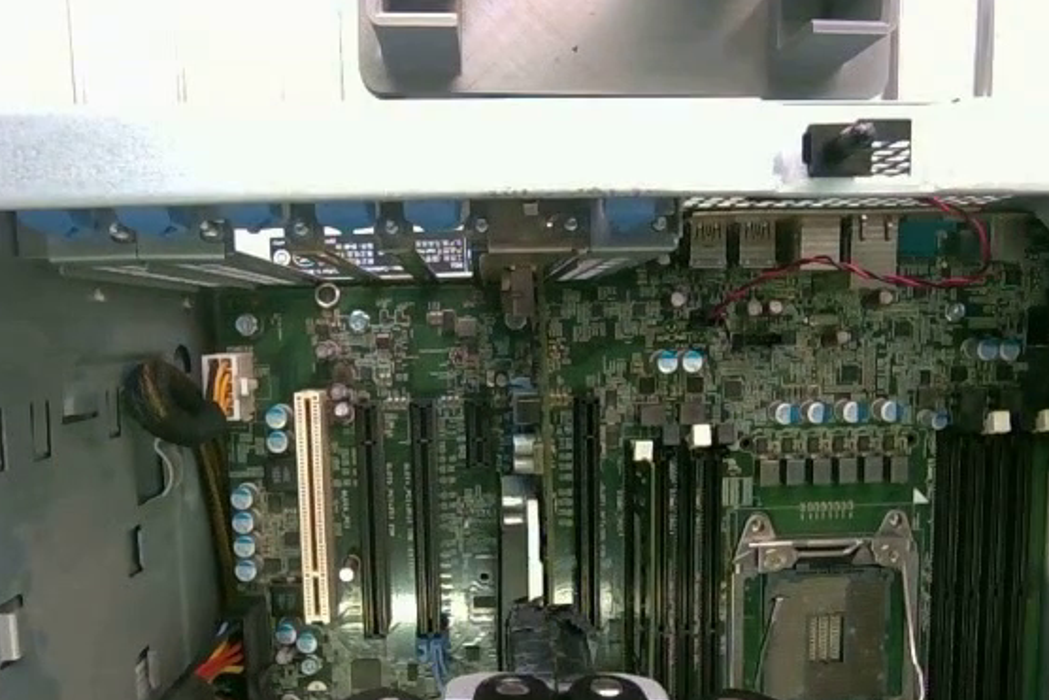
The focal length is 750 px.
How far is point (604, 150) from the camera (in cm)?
12.8
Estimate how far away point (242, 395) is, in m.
0.263
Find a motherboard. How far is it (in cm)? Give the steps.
Position in the image: (685, 453)
Endpoints: (233, 487), (1023, 487)
Size in pixels = 1023 − 233 = 790 px
True size ≈ 30.6 cm
Distance = focal length × true size ÷ size in pixels = 750 × 30.6 ÷ 790 = 29.1 cm
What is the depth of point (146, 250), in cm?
16.7
